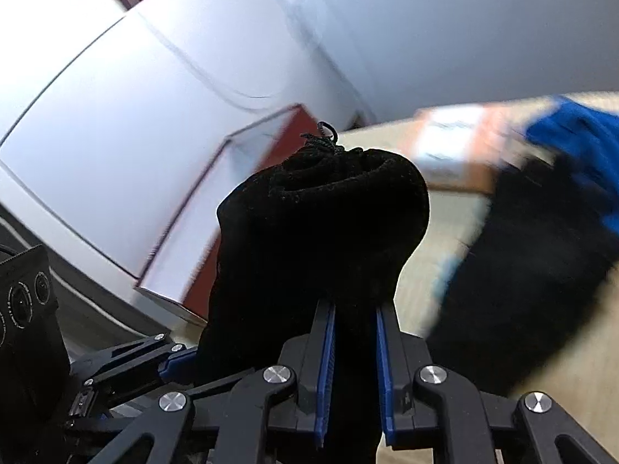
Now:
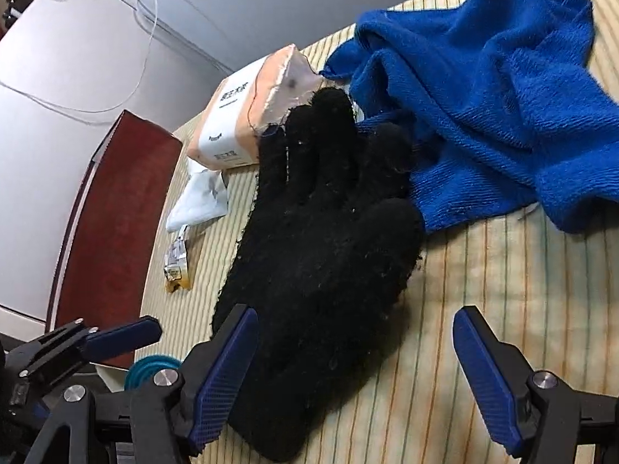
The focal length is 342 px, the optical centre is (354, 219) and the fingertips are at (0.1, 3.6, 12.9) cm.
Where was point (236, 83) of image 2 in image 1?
[447, 118]
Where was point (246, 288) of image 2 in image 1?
[482, 279]
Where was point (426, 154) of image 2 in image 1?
[610, 209]
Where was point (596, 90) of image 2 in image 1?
out of view
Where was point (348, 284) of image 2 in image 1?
[573, 280]
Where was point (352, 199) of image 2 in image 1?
[573, 228]
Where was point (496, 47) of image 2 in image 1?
out of view
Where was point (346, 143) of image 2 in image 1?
[566, 191]
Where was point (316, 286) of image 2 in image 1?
[553, 279]
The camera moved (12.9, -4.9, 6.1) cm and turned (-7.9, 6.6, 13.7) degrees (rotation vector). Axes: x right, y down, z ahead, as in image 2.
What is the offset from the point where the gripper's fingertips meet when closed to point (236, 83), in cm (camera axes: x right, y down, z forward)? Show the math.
Match in image 1: (447, 118)
Lens distortion: too large to triangulate
Depth ~ 25.8 cm
Right of the camera ~ -9.8 cm
Down from the camera ~ -11.5 cm
From the fingertips = (right, down, depth) - fingertips = (-9.8, -11.5, 25.8) - (0.1, 3.6, 12.9) = (-9.9, -15.1, 12.9) cm
Between the fingers? no
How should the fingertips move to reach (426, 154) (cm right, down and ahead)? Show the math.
Match in image 1: (610, 209)
Lens distortion: too large to triangulate
Depth ~ 16.8 cm
Right of the camera ~ 3.7 cm
Down from the camera ~ -3.3 cm
From the fingertips = (right, down, depth) - fingertips = (3.7, -3.3, 16.8) - (0.1, 3.6, 12.9) = (3.6, -6.9, 3.9) cm
Between the fingers? no
